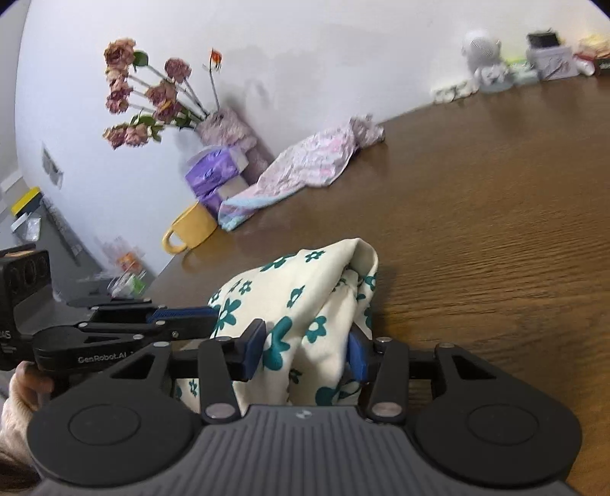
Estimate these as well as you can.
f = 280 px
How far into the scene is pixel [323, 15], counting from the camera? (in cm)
47.0 cm
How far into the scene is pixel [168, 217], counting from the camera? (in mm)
1260 mm
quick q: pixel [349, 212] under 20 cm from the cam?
No
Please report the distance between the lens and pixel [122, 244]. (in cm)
171.6 cm
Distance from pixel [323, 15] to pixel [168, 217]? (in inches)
43.8 in
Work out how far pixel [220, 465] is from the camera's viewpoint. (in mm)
39 mm
